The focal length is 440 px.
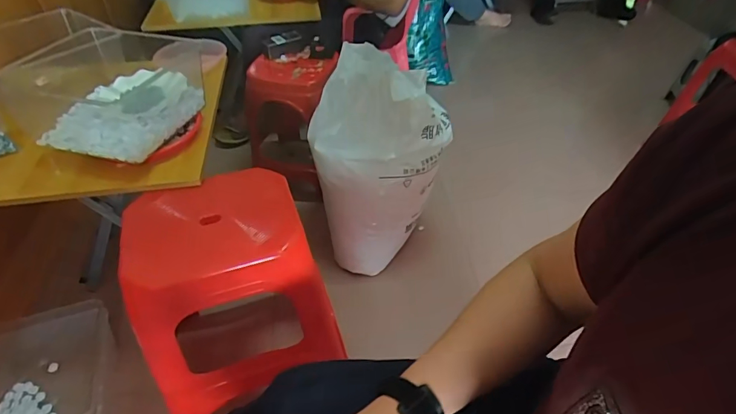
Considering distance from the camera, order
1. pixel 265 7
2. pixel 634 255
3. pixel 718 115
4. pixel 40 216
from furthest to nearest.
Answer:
pixel 265 7 > pixel 40 216 > pixel 634 255 > pixel 718 115

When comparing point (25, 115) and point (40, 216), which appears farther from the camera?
point (40, 216)

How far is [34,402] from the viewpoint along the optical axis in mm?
1045

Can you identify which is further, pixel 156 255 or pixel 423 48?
pixel 423 48

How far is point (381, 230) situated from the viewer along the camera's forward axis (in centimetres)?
126.2

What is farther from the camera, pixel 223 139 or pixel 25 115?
pixel 223 139

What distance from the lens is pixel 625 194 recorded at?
10.83 inches

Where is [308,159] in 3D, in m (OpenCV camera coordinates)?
(-0.240, -0.189, 1.776)

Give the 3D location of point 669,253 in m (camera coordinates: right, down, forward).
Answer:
(0.160, 0.025, 0.231)

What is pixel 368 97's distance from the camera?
1.007m

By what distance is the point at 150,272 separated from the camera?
2.422 ft

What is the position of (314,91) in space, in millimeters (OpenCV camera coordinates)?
(-167, -358, 1378)

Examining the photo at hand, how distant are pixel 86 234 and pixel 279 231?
2.645ft

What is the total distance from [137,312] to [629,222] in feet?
2.480

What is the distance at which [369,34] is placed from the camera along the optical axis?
183.2 cm

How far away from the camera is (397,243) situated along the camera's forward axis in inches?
53.27

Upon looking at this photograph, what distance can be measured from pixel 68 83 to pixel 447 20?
209.2 centimetres

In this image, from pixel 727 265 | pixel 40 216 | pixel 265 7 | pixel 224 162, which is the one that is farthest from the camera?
pixel 224 162

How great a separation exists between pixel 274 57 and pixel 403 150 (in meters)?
0.695

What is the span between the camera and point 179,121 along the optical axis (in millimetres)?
966

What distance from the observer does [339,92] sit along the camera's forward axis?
112.7cm

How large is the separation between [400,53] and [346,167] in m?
0.934

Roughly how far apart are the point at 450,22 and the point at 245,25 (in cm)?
146.1
